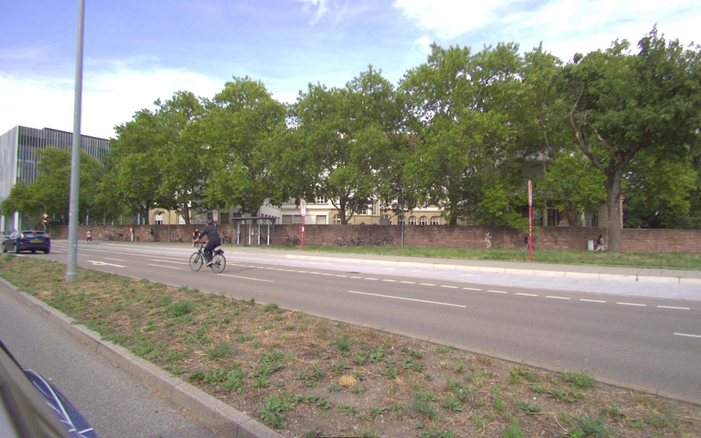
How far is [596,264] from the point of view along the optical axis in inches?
582

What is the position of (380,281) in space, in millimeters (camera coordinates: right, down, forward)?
(1224, 2102, 12380)

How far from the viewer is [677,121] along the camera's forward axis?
14879 mm

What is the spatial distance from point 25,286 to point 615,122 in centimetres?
2157

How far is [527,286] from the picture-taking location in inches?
438

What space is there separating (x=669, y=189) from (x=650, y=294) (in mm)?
29085

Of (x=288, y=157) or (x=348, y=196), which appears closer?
(x=288, y=157)

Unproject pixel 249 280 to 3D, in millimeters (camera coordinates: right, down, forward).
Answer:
(-3024, 1951, 11588)

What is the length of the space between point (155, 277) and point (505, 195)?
28591mm

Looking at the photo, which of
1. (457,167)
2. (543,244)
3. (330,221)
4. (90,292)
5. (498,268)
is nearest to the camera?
(90,292)

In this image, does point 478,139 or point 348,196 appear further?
point 348,196

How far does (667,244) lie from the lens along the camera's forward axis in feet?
110

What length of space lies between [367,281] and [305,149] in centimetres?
2594

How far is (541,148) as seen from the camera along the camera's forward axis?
40.1 meters

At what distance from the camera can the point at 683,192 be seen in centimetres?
3415

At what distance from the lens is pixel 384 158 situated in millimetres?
32570

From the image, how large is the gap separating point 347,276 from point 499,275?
5833 mm

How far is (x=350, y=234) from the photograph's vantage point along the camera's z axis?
124 ft

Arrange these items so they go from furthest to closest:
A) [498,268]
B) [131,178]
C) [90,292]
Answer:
[131,178]
[498,268]
[90,292]

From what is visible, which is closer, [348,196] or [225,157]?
[225,157]

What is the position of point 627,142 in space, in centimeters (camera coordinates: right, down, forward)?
(1360, -355, 1758)

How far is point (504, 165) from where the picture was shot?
38866 mm

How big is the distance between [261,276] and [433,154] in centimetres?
2246
